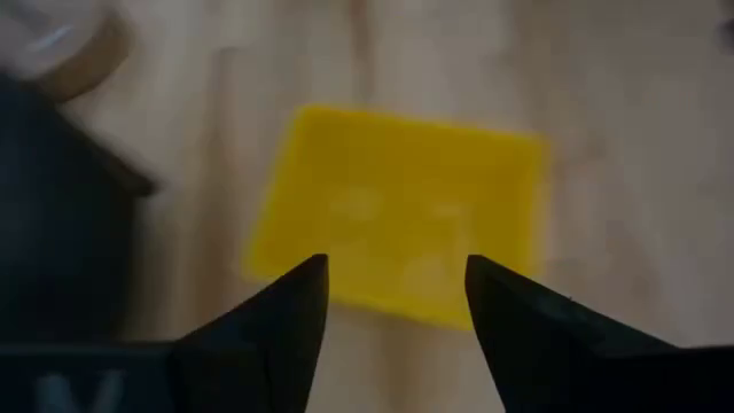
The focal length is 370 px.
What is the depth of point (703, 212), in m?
0.272
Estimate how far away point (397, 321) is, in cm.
26.1
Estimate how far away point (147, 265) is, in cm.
29.1
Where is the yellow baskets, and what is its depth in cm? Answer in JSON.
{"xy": [401, 207], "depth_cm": 28.8}
